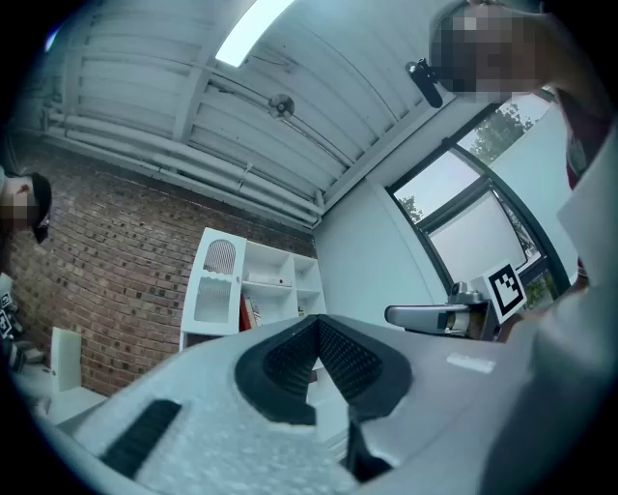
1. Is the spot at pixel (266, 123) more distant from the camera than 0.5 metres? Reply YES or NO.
YES
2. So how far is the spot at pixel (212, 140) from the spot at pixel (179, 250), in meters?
1.178
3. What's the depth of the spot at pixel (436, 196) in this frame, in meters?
1.189
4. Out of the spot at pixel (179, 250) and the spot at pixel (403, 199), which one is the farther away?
spot at pixel (403, 199)
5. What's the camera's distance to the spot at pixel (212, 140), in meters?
1.161
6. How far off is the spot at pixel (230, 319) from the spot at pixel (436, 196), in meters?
2.025
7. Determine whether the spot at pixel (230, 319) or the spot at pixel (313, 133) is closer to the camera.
spot at pixel (230, 319)
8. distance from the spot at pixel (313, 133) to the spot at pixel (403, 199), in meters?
1.240
